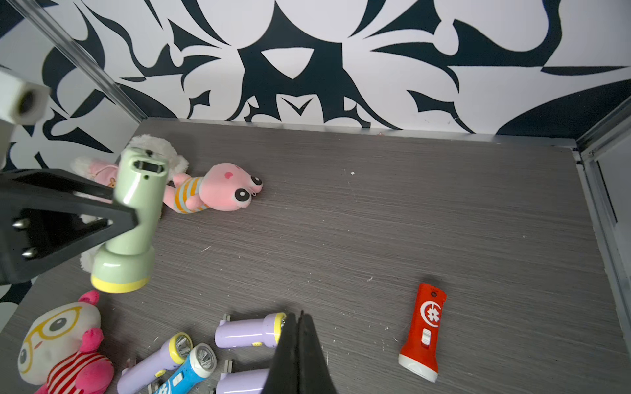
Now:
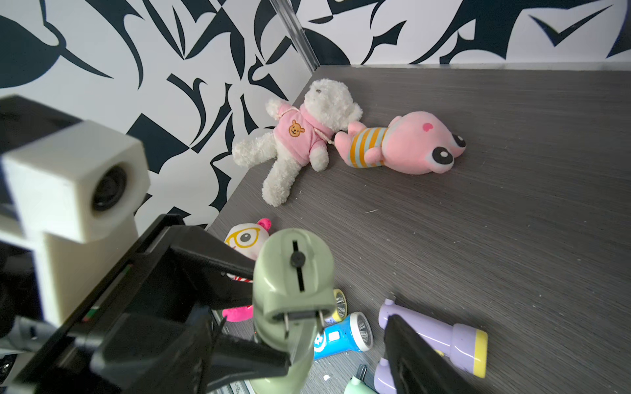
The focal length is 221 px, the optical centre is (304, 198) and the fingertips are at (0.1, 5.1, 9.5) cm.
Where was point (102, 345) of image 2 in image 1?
out of view
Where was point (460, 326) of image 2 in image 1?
[269, 315]
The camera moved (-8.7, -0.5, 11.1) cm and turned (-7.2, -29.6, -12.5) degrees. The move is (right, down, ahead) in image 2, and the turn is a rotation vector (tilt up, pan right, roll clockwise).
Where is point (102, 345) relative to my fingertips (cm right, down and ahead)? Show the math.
Match in image 1: out of view, so can't triangulate
Estimated depth ≈ 9.4 cm
Right of the camera ≈ -8.6 cm
Down from the camera ≈ 5.8 cm
Offset = (right, down, depth) − fingertips = (-8.6, 5.8, 9.4) − (0.1, 5.1, 9.5) = (-8.7, 0.7, -0.1) cm
Is that point where the fingertips would close? no
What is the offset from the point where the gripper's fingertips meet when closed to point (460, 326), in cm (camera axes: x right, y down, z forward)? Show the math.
Match in image 1: (269, 315)
Lens distortion: small
Corrected for the turn = (269, 315) rotated by (7.2, 29.6, 12.5) degrees = (363, 286)
Parallax in x = 363 − 460 = -97 px
Pixels from centre = 363 − 304 = 59 px
Depth = (focal length × move right − pixels from centre × move ahead) ÷ parallax = (221 × (-8.7) − 59 × 11.1) ÷ (-97) = (-1922.7 − 654.9) ÷ (-97) = -2577.6 ÷ (-97) = 26.6 cm
Right of the camera ≈ 19.0 cm
Down from the camera ≈ 14.4 cm
Offset = (right, down, depth) − fingertips = (19.0, 14.4, 26.6) − (0.1, 5.1, 9.5) = (18.9, 9.3, 17.1) cm
Is that point where the fingertips would close? no
